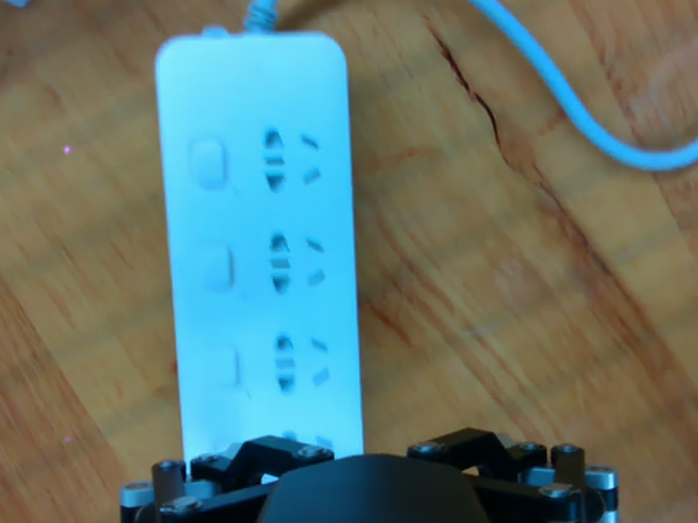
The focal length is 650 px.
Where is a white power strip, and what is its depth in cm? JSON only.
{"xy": [250, 87], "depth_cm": 25.7}
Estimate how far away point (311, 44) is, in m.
0.26
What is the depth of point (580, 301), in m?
0.30
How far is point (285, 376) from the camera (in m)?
0.27
